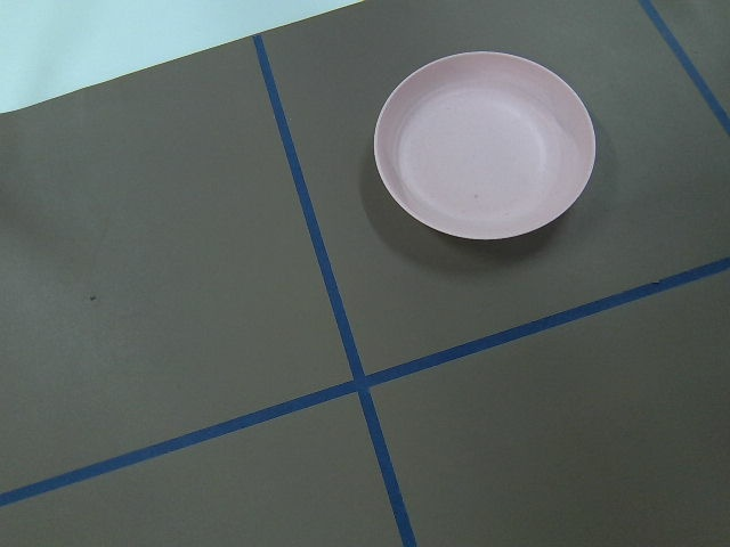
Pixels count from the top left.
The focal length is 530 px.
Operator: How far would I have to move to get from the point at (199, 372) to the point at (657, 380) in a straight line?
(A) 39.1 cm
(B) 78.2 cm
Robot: (A) 39.1 cm
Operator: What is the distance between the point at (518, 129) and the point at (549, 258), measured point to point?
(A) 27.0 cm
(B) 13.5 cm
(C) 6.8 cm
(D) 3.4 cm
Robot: (B) 13.5 cm
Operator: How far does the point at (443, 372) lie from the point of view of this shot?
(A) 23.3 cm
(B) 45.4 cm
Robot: (B) 45.4 cm
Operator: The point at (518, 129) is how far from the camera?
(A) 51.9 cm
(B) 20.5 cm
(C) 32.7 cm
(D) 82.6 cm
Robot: (A) 51.9 cm
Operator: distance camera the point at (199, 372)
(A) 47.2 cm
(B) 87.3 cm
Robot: (A) 47.2 cm
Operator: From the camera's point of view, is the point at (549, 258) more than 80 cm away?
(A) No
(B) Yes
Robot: (A) No
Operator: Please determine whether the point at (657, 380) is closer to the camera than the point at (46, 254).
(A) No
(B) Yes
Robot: (B) Yes
